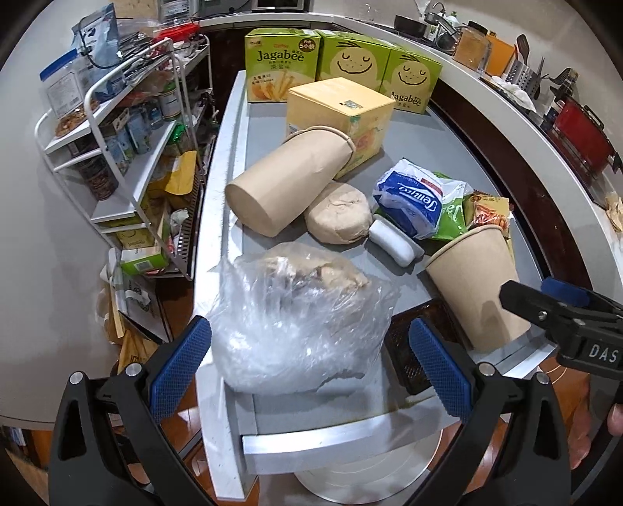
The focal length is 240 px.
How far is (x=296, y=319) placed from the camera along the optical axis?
0.112m

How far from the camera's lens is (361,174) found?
24.2cm

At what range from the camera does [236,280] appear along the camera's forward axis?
11.6 centimetres

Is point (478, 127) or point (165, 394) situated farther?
point (478, 127)

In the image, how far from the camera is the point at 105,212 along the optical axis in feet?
1.468

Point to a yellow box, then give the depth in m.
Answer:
[343,113], 0.171 m

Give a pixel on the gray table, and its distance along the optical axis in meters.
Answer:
(405,129), 0.312 meters

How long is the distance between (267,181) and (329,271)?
7.5 cm

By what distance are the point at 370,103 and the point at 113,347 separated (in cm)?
77.5

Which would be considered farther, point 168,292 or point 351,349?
point 168,292

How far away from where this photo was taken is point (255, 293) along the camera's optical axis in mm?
114

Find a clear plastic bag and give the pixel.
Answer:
(300,318)

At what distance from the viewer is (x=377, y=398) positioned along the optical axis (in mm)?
138

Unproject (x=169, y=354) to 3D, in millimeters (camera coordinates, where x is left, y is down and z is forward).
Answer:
(51, 37, 71)

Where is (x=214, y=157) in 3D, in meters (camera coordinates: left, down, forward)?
(0.094, -0.096, 0.212)

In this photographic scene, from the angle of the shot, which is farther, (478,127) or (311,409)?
(478,127)

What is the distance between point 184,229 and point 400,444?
0.876m

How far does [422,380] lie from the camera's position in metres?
0.128

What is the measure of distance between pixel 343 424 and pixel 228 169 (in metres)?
0.229

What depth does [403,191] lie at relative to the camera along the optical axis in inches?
6.70
